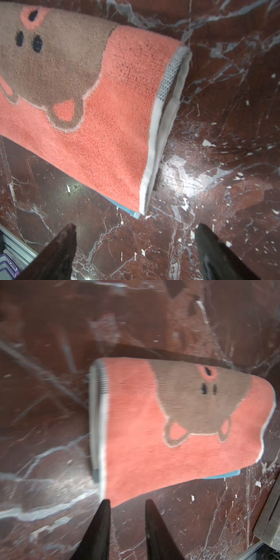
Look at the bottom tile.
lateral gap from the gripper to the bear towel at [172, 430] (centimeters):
4.8 to the right
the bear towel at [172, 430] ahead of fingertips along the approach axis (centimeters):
8.1
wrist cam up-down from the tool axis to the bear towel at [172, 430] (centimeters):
0.4 up
